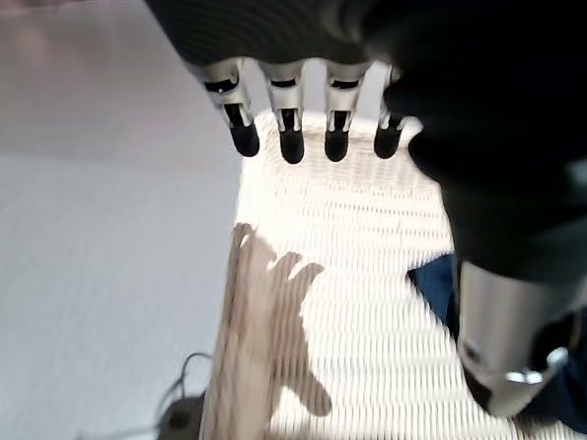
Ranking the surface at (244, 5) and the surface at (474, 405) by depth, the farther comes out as the surface at (474, 405).
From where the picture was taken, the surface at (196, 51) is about 87 millimetres away.
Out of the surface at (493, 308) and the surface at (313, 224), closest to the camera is the surface at (493, 308).
